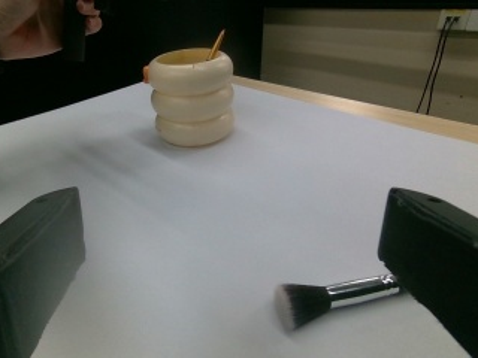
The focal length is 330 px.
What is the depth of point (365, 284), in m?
0.200
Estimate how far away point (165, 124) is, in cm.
39.4
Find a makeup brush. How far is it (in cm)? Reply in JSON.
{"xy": [305, 302], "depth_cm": 18.9}
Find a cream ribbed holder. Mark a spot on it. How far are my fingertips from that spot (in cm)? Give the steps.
Where the fingertips would meet: pixel (228, 197), depth ≈ 11.2 cm
Cream ribbed holder: pixel (188, 79), depth ≈ 34.7 cm
Forward = object depth - fingertip depth = 34.7 - 11.2 = 23.5 cm
Right of the fingertips ≈ -2.3 cm
Down from the fingertips ≈ -11.2 cm
Distance = √(forward² + right² + down²) = √(23.5² + (-2.3)² + (-11.2)²) = 26.1 cm
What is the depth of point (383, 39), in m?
1.295
